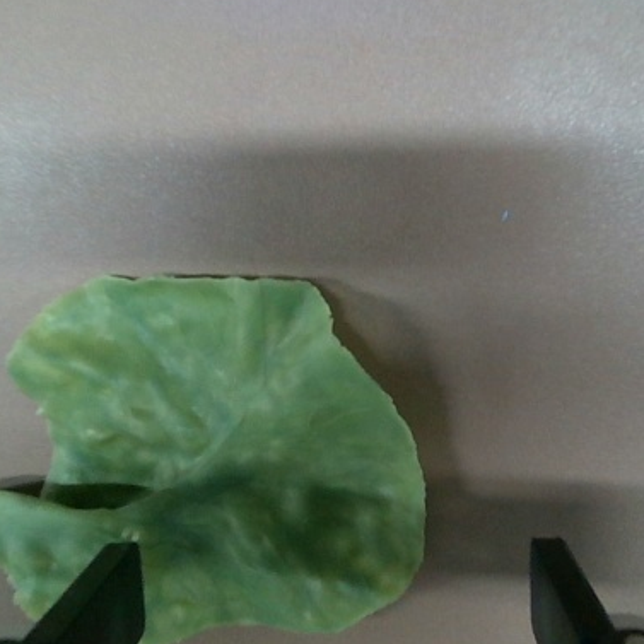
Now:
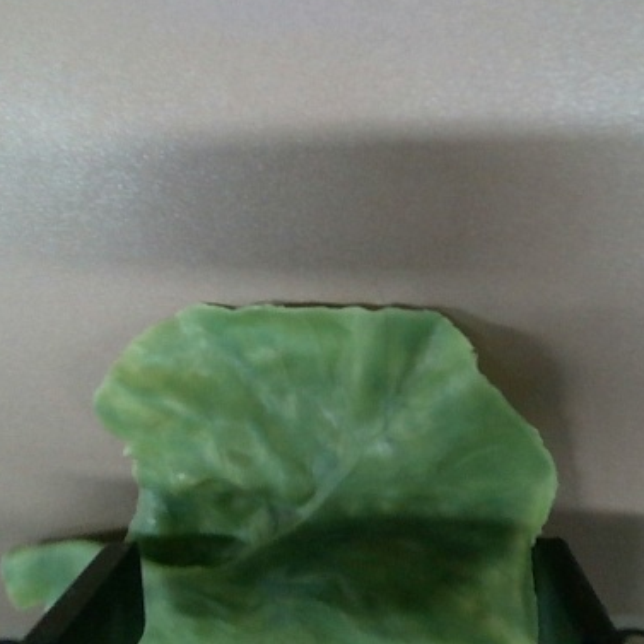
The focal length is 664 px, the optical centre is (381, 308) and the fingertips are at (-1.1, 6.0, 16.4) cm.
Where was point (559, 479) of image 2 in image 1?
[417, 440]
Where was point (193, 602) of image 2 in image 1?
[94, 538]
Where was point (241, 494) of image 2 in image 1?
[144, 446]
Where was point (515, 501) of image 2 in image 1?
[381, 456]
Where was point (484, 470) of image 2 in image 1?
[351, 427]
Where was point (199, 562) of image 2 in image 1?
[104, 506]
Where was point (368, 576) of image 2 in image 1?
[256, 519]
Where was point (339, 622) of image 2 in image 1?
[231, 561]
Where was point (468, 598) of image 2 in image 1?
[344, 538]
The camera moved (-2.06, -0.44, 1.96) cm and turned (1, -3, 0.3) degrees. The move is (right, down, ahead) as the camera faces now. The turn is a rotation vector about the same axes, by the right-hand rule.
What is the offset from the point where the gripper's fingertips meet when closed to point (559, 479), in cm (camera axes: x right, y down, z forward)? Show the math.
In image 1: (417, 440)
Lens distortion: small
With the camera's turn undone = (417, 440) rotated by (-1, 3, -0.3) degrees = (453, 452)
Shift in x = 453 − 559 = -106 px
Pixels from centre = 453 − 381 = 72 px
Depth = (focal length × move right − pixels from centre × move ahead) ÷ shift = (664 × (-2.06) − 72 × 1.96) ÷ (-106) = (-1367.84 − 141.12) ÷ (-106) = -1508.96 ÷ (-106) = 14.2 cm
Right of the camera = (x − centre x) × depth ÷ focal length = (559 − 381) × 14.2 ÷ 664 = 3.8 cm
Down from the camera = (y − centre y) × depth ÷ focal length = (479 − 308) × 14.2 ÷ 664 = 3.7 cm
From the fingertips = (right, down, depth) − fingertips = (3.8, 3.7, 14.2) − (-1.1, 6.0, 16.4) = (4.9, -2.3, -2.2) cm
Is that point where the fingertips would close? no
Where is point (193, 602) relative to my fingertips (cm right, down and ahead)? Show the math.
In image 1: (94, 538)
Lens distortion: small
With the camera's turn undone = (94, 538) rotated by (-1, 3, -0.3) degrees = (134, 547)
Shift in x = 134 − 193 = -59 px
Pixels from centre = 134 − 381 = -247 px
Depth = (focal length × move right − pixels from centre × move ahead) ÷ shift = (664 × (-2.06) − (-247) × 1.96) ÷ (-59) = (-1367.84 − (-484.12)) ÷ (-59) = -883.72 ÷ (-59) = 15.0 cm
Right of the camera = (x − centre x) × depth ÷ focal length = (193 − 381) × 15.0 ÷ 664 = -4.2 cm
Down from the camera = (y − centre y) × depth ÷ focal length = (602 − 308) × 15.0 ÷ 664 = 6.6 cm
From the fingertips = (right, down, depth) − fingertips = (-4.2, 6.6, 15.0) − (-1.1, 6.0, 16.4) = (-3.1, 0.6, -1.4) cm
Is that point where the fingertips would close? maybe
